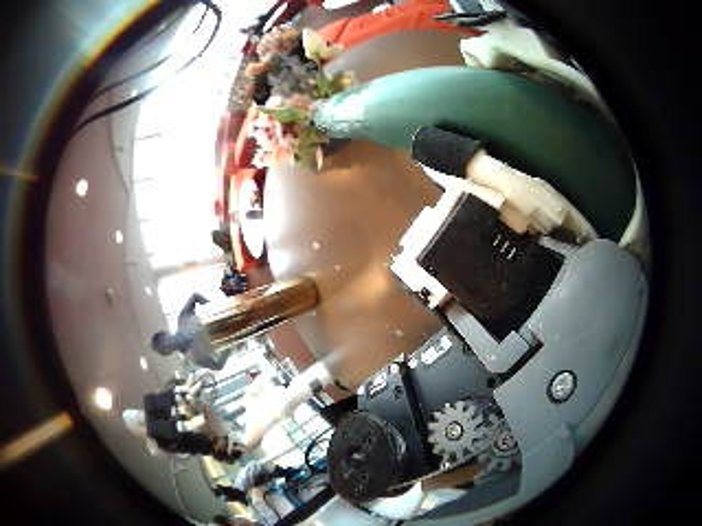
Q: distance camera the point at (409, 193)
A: ~21.0 cm
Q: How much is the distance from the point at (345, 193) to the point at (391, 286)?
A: ~18.0 cm
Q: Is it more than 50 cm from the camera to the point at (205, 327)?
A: No
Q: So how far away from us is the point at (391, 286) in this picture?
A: ~26.5 cm
